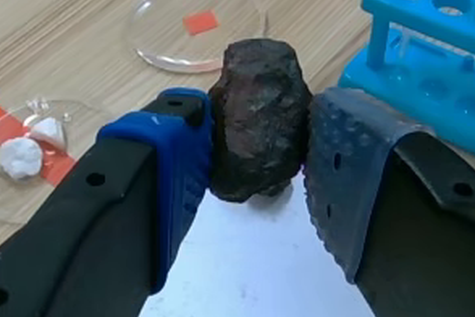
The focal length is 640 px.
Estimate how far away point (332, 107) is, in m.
0.134
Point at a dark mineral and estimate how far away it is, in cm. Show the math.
Position in the image: (259, 92)
Opposite edges: (260, 39), (260, 193)
Size in pixels = 193 - 39 = 154 px
True size ≈ 3.6 cm
Distance = focal length × true size / size in pixels = 640 × 3.6 / 154 = 15.0 cm
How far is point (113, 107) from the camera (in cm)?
38.6
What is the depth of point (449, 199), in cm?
9.8
